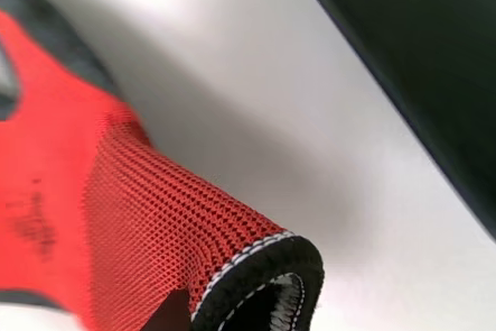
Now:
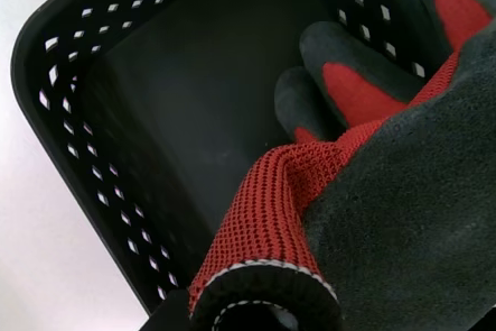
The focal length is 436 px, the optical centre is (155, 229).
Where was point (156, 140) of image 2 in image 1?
out of view
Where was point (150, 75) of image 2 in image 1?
out of view
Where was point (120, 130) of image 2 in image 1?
out of view
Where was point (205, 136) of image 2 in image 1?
out of view
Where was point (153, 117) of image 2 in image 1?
out of view
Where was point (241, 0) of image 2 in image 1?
out of view
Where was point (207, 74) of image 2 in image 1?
out of view
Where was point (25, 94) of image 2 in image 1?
out of view
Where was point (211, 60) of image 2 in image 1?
out of view
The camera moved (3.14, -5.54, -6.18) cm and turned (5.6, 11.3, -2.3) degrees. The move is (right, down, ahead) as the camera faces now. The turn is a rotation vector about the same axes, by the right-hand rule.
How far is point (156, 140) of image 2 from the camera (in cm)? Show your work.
In image 1: out of view, so can't triangulate
Depth by eye ≈ 21.7 cm
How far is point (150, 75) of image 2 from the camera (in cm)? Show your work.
In image 1: out of view, so can't triangulate
Depth by eye ≈ 21.3 cm
